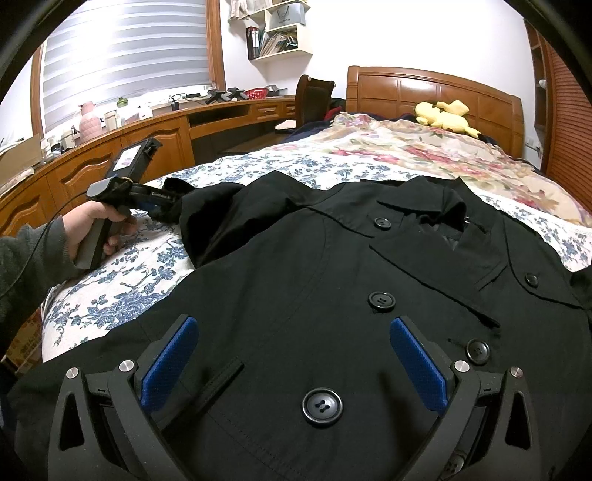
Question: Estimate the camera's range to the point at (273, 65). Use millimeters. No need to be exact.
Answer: roughly 1882 millimetres

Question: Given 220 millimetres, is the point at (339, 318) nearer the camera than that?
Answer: yes

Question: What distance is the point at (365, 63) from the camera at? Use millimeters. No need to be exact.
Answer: roughly 1536 millimetres

